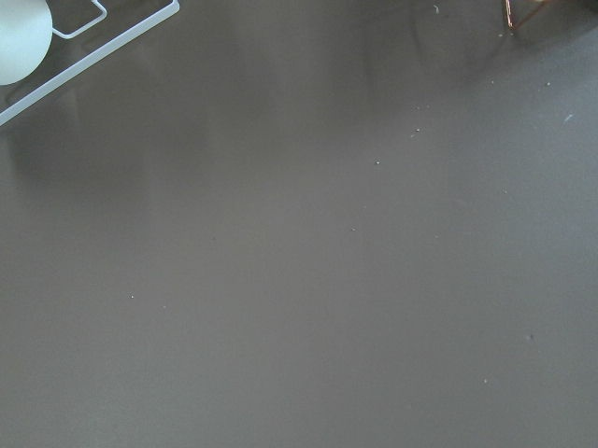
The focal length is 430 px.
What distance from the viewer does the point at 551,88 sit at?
0.379m

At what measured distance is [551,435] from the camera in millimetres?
396

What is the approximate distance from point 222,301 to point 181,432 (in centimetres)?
12.9

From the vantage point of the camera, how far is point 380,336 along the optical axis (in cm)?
39.3

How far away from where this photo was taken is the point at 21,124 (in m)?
0.385

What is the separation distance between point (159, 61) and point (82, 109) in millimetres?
81

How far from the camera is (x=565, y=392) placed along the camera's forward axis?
15.47 inches

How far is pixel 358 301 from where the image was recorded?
0.392 metres

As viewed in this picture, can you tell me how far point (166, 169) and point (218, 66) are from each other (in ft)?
0.331

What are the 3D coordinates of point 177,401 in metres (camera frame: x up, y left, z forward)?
(-0.161, 0.112, 0.398)

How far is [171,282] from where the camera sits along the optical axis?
392 mm

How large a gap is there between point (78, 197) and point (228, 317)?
0.172m

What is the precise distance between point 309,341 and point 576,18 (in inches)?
14.52

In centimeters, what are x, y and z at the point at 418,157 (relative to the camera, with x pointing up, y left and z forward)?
(6.1, -10.5, 38.4)

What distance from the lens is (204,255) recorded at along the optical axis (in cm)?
39.0

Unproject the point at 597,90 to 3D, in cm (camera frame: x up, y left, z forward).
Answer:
(12.0, -26.1, 37.9)

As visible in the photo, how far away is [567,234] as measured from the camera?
385 mm

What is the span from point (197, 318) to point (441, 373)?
226 mm
